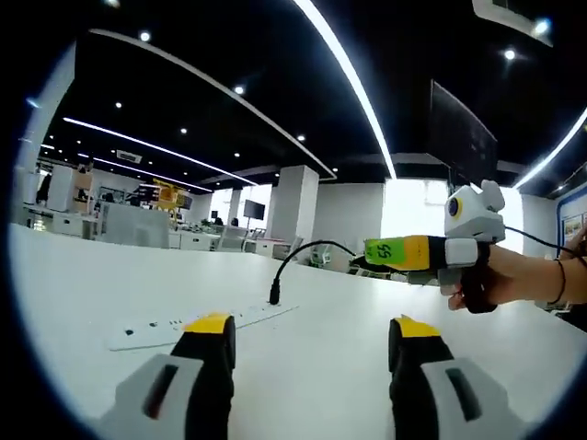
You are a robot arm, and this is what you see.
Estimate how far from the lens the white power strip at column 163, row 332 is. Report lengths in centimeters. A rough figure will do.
approx. 14 centimeters
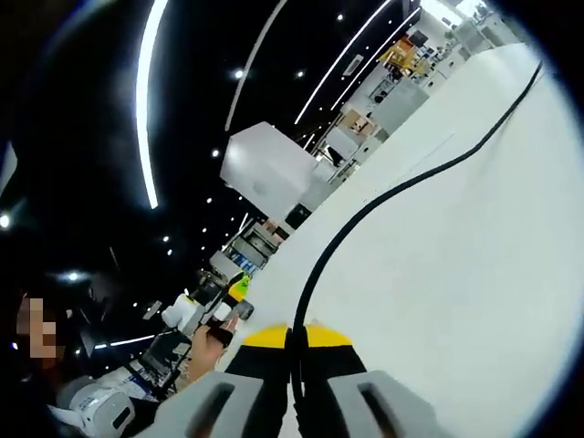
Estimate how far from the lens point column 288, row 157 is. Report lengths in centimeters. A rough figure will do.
approx. 318 centimeters
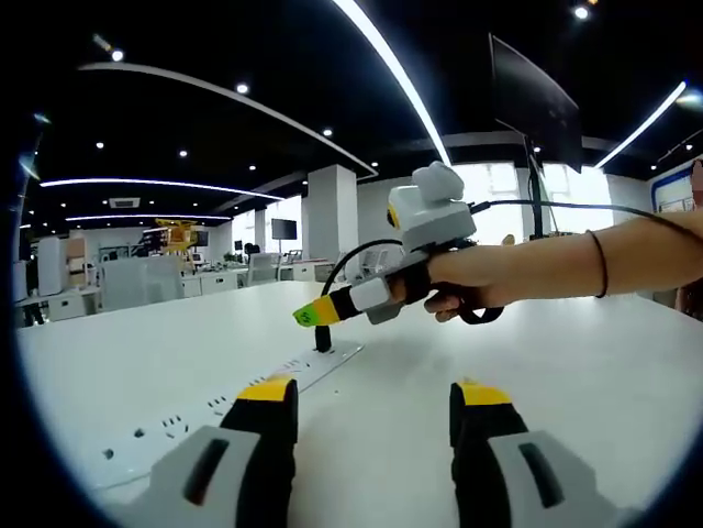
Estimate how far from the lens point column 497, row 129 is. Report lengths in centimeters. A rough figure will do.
approx. 280 centimeters
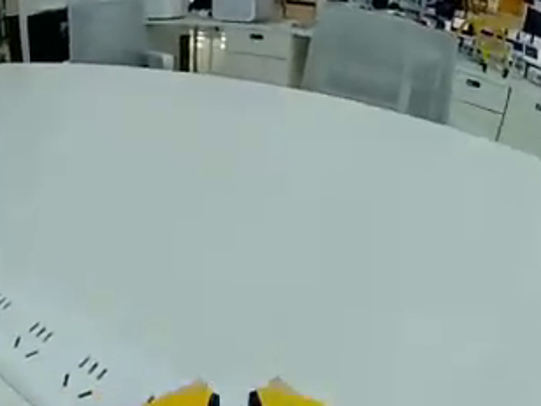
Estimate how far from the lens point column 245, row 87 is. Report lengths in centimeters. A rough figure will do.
approx. 65 centimeters
